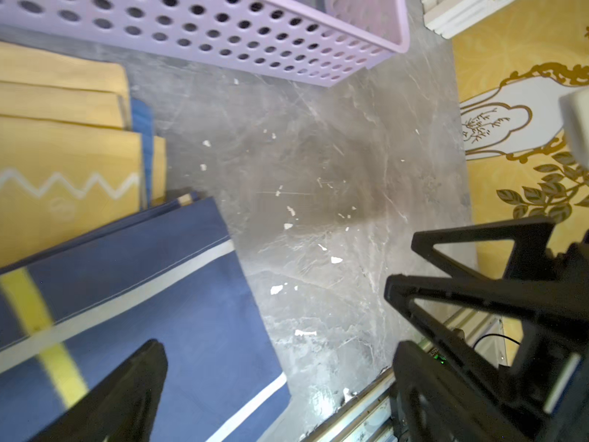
How far from the tips of my gripper is the yellow cloth located at (69, 103)? Tell me briefly. About 0.163 m from the yellow cloth located at (69, 103).
